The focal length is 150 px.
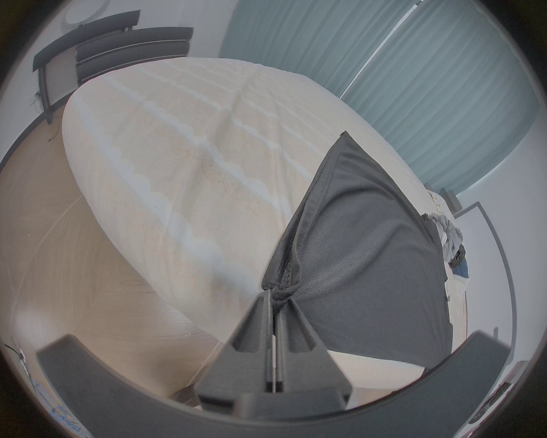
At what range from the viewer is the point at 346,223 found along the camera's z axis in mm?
181

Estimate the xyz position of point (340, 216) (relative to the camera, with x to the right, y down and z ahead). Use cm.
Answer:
(8.9, -0.3, 18.2)

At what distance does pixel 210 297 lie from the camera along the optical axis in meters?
0.090

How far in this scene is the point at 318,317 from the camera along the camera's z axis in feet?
0.388

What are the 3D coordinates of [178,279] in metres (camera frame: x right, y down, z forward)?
(-0.065, 0.043, 0.088)

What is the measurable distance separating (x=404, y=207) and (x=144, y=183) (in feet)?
1.503

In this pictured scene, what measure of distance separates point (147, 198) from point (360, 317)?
0.787 feet

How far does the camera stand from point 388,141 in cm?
116.1

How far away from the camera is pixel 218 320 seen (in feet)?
0.297

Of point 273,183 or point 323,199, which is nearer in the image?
point 273,183

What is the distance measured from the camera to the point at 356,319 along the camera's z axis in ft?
0.425

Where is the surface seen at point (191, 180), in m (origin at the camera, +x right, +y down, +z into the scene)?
(-0.069, -0.033, 0.114)

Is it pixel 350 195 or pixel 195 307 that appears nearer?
pixel 195 307

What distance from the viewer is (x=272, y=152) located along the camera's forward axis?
0.177m

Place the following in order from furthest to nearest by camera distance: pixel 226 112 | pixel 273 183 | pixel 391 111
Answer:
pixel 391 111
pixel 226 112
pixel 273 183

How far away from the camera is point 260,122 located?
0.202 meters

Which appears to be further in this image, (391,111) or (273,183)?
(391,111)

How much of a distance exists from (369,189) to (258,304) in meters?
0.275

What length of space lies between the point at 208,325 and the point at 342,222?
18.2 centimetres

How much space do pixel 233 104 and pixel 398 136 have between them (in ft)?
5.638

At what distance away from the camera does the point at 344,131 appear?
375 millimetres

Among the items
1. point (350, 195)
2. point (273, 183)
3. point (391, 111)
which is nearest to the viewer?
point (273, 183)

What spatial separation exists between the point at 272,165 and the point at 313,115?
0.282 metres
